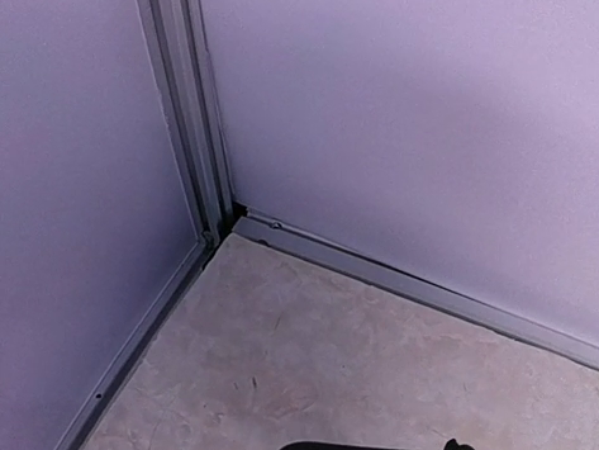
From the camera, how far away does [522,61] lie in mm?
220

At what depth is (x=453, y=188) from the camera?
0.307 meters

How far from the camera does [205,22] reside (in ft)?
0.971

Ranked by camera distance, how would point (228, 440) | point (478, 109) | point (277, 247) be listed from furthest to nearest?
1. point (277, 247)
2. point (228, 440)
3. point (478, 109)

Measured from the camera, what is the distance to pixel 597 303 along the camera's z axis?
30.9cm

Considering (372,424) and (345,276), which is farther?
(345,276)

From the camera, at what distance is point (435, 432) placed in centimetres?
28.6

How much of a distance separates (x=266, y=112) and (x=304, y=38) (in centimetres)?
7.7

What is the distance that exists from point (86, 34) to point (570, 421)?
0.436 m

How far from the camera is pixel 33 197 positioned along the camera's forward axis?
0.773 feet

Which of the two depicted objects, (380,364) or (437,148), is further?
(380,364)

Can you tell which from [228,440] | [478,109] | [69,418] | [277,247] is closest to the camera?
[478,109]

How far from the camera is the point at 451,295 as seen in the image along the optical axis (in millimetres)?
373

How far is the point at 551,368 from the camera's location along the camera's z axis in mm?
313

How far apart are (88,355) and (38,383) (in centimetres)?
5.4

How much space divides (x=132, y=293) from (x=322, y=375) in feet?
0.576

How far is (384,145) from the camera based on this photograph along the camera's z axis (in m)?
0.311

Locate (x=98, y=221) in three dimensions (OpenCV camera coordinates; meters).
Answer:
(-0.144, -0.004, 0.298)

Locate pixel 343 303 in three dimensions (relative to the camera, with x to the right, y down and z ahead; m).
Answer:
(0.036, 0.063, 0.356)

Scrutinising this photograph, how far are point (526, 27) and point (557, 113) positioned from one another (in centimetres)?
5.6

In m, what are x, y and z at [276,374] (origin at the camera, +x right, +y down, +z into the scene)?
(-0.016, 0.110, 0.318)

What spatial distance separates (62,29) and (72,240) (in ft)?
0.460
